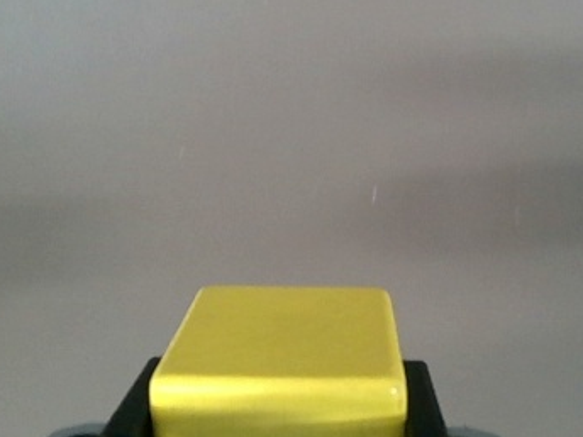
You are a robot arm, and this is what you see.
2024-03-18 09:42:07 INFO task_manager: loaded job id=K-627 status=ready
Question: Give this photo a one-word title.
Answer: Yellow

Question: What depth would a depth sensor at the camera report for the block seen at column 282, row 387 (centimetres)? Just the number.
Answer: 13.4

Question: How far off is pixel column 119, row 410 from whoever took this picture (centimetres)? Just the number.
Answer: 13.9

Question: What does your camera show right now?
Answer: A shiny yellow block-like object sits at the bottom of the view, with black parts on either side, in front of a plain grey surface.

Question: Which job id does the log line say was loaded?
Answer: The loaded job id is K-627.

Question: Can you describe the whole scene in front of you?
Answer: Most of the view is a plain, dull grey surface with soft darker bands and a few faint light marks. At the bottom edge is a glossy yellow block-like object with rounded corners, and black parts show on both sides of it.

